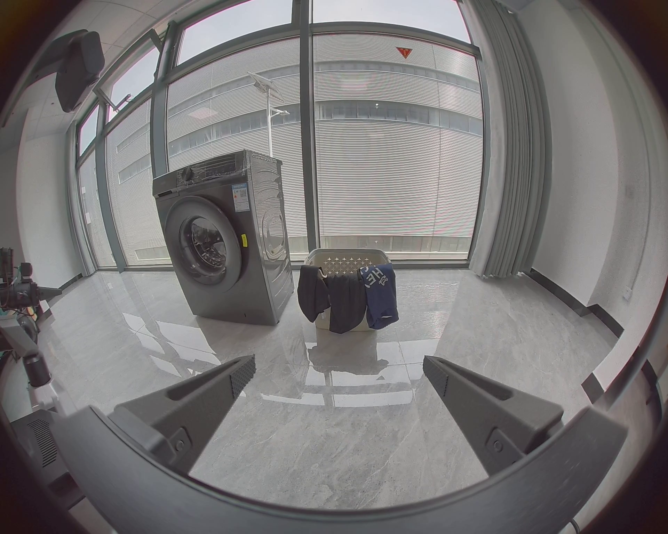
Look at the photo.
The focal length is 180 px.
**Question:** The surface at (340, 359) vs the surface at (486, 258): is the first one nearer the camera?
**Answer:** yes

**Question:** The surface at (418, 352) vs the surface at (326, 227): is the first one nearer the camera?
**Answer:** yes

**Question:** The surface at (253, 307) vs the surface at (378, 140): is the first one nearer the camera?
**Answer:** yes

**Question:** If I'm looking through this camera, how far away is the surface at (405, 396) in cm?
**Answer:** 54.5

